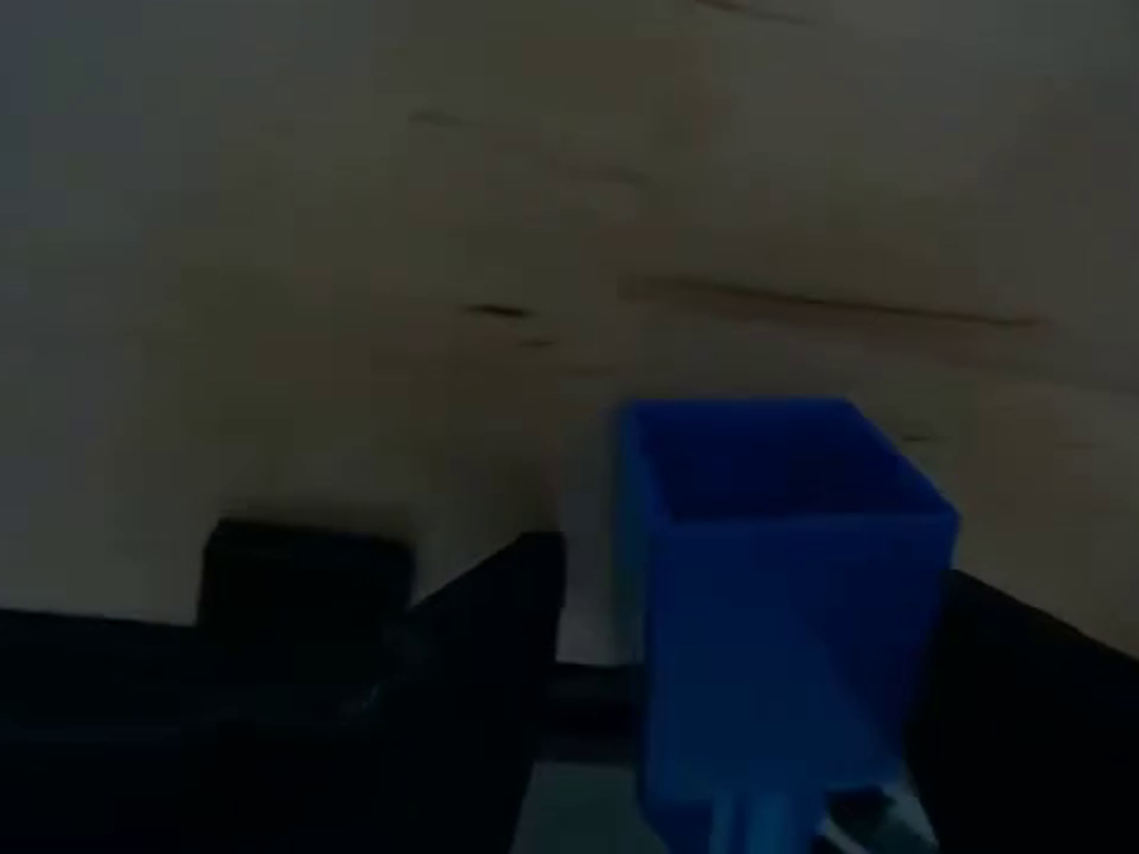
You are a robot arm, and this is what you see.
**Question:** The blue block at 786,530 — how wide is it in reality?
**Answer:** about 3.1 cm

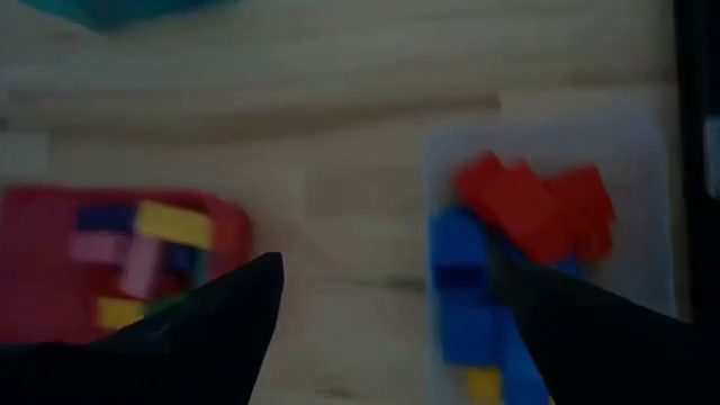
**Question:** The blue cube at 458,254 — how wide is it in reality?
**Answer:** about 3.3 cm

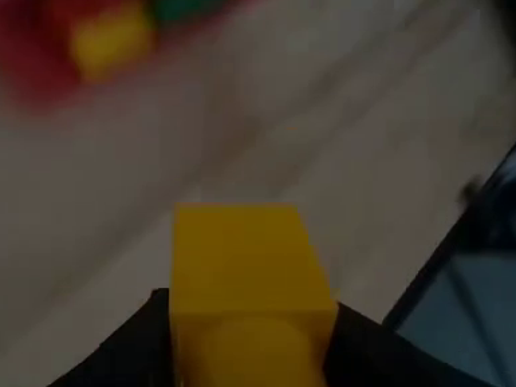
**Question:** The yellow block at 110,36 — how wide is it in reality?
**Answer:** about 3.2 cm

